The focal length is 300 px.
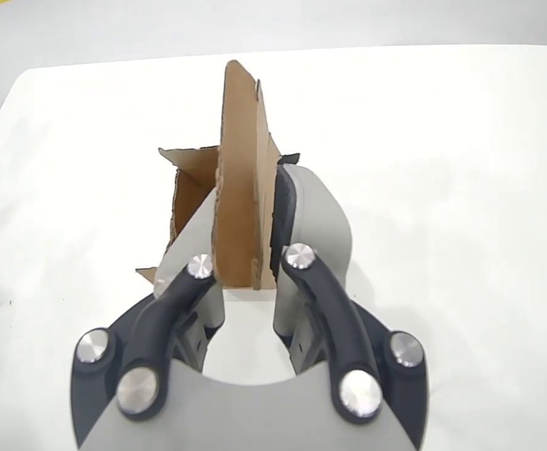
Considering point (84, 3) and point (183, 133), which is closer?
point (183, 133)

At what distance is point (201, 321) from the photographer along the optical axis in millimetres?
85

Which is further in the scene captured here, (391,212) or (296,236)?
(391,212)

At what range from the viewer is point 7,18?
4.962 ft

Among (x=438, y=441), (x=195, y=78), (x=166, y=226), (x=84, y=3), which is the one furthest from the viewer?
(x=84, y=3)

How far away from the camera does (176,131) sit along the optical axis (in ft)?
1.058

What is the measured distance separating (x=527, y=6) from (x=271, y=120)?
3.851 feet

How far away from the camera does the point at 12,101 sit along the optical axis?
0.420m

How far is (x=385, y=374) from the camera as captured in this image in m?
0.070

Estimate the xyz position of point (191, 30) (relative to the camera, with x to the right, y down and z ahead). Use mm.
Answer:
(-347, -825, 1128)

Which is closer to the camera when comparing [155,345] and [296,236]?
[155,345]

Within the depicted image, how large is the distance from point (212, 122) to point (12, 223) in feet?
0.978

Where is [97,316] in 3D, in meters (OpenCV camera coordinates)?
(-0.177, 0.091, 0.299)

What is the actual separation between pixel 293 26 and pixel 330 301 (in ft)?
4.084

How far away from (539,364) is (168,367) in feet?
0.790

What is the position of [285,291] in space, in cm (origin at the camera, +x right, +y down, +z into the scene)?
(0.3, 1.8, 8.6)

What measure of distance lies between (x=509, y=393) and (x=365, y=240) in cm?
13.5

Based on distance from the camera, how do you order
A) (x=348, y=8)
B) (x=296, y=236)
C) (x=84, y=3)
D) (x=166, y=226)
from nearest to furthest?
(x=296, y=236) → (x=166, y=226) → (x=348, y=8) → (x=84, y=3)

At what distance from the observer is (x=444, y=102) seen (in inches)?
9.49

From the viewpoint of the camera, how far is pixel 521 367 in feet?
0.640

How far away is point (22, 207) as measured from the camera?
0.361m

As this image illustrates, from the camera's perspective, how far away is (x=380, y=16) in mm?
962

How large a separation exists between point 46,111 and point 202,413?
1.655ft
